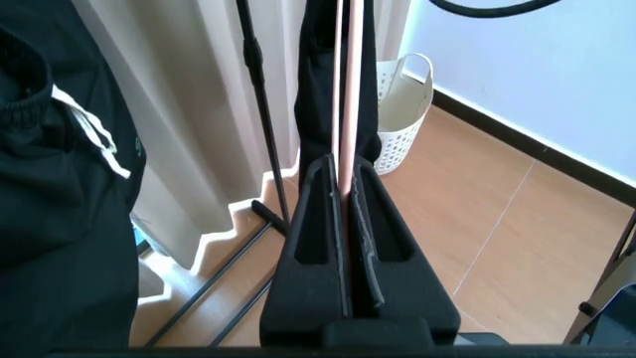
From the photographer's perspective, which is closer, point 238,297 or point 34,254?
point 34,254

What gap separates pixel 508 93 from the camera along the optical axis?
1330 mm

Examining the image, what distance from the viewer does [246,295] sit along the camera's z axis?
112.2 cm

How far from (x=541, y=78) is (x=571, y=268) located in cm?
71.7

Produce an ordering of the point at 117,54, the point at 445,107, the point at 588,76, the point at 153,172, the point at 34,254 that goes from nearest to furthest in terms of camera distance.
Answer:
1. the point at 34,254
2. the point at 117,54
3. the point at 153,172
4. the point at 588,76
5. the point at 445,107

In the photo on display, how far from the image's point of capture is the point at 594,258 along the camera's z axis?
1181 mm

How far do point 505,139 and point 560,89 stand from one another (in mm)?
310

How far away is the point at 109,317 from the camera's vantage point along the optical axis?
0.46m

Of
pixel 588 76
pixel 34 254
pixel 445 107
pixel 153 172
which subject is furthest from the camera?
pixel 445 107

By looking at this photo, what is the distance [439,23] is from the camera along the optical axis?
1326 millimetres

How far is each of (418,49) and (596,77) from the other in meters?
0.66

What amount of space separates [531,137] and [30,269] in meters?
1.63

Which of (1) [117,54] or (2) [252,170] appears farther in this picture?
(2) [252,170]

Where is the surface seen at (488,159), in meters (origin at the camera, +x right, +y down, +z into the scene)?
(0.768, -0.088, 1.424)

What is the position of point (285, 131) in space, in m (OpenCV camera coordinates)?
(-0.109, -0.175, 1.181)

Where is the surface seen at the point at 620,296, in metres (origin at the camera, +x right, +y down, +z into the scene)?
(0.264, 0.102, 0.277)

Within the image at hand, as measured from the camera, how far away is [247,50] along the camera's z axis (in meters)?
0.57

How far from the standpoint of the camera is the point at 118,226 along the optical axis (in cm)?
48.6

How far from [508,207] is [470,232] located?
0.21 m

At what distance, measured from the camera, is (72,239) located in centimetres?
38.8

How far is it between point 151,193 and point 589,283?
1475 millimetres

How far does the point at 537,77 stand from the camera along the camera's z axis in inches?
47.85

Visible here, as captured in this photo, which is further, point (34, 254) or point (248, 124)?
point (248, 124)
